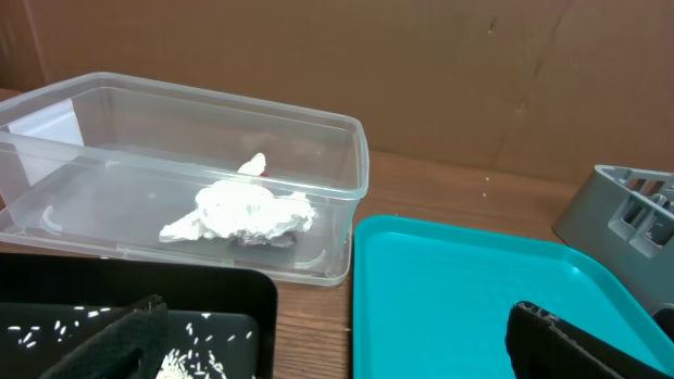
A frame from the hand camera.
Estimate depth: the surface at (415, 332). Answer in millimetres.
Somewhere near 295mm.
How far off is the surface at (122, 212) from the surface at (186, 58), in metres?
Estimated: 0.341m.
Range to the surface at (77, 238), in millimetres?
The depth is 307mm.
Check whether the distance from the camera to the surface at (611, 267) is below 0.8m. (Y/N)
Y
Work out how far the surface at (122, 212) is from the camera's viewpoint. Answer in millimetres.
About 295mm from the camera.
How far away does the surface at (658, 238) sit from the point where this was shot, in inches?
Roughly 14.6in from the viewpoint.
